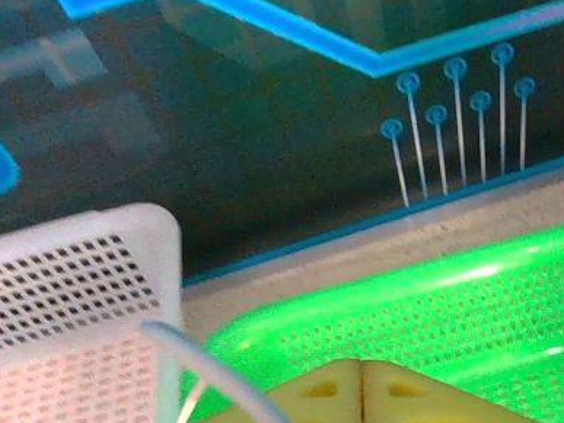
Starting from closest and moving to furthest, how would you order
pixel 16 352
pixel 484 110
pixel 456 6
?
1. pixel 456 6
2. pixel 484 110
3. pixel 16 352

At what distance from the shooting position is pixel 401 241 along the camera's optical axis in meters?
0.49

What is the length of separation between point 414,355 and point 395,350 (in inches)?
0.57

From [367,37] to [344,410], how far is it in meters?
0.34

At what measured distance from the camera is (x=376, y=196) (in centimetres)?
49.3

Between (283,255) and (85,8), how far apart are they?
0.26 m

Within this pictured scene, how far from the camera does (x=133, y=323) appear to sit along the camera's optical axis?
1.605 feet

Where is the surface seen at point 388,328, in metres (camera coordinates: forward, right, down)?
(0.360, 0.068, 0.074)

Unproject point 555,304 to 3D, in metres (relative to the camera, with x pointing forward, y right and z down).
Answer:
(0.354, 0.177, 0.061)

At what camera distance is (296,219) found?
50.0 centimetres

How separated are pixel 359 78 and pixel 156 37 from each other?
0.14 meters

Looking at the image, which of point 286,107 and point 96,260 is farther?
point 96,260

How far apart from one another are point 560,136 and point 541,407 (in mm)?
238

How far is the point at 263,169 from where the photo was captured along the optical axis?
0.45 metres

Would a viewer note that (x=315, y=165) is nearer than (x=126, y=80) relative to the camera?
No

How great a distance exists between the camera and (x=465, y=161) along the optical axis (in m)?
0.48

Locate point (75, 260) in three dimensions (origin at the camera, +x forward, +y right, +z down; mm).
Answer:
(451, -153, 36)

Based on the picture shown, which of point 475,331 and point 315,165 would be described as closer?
point 475,331

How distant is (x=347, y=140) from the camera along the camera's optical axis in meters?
0.44

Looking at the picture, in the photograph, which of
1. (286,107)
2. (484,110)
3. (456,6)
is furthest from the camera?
(484,110)

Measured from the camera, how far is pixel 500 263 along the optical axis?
0.33 metres

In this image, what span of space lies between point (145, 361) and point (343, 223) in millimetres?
198

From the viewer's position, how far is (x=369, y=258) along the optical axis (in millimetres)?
490
